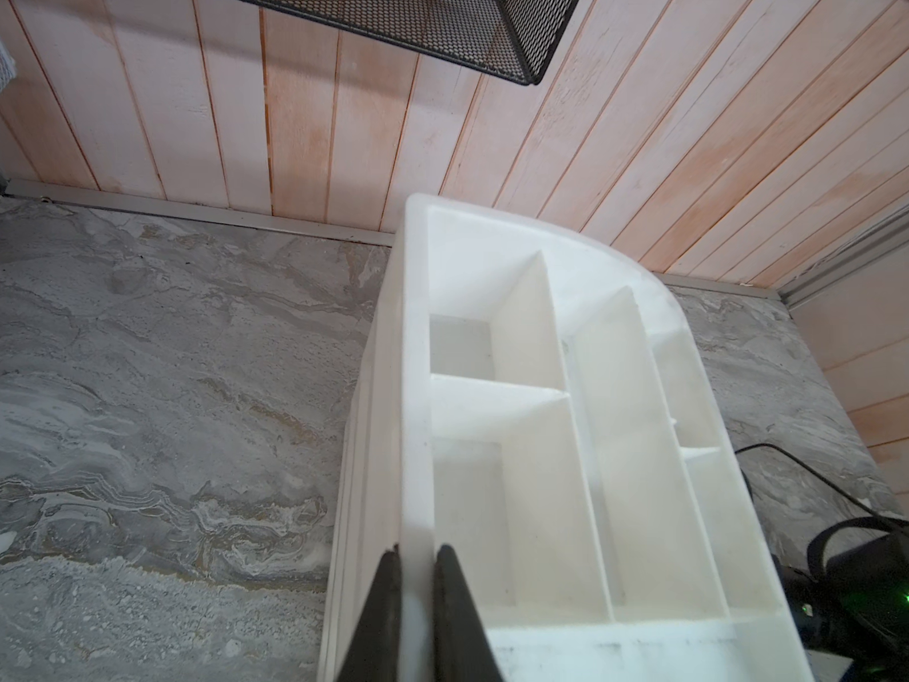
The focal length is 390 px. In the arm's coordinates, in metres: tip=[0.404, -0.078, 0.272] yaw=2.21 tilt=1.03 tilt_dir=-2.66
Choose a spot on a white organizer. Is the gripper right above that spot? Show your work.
White organizer: pixel (536, 440)
Spot straight below the gripper: (418, 564)
Error right in the picture ~ 0.064 m
Error up in the picture ~ 0.047 m
Picture right, in the arm's axes = (cos(yaw), sin(yaw)) = (cos(2.21), sin(2.21)) = (-0.597, 0.803)
Picture up, in the arm's axes = (-sin(yaw), cos(yaw)) = (-0.803, -0.597)
Move = error right * picture right + error up * picture up = 0.064 * (-0.597, 0.803) + 0.047 * (-0.803, -0.597) = (-0.076, 0.023) m
New position = tip + move = (0.404, -0.078) + (-0.076, 0.023) = (0.328, -0.055) m
Length of the move = sqrt((-0.076)**2 + 0.023**2) = 0.079 m
Lined up (within 0.02 m)? 0.079 >= 0.02, so no
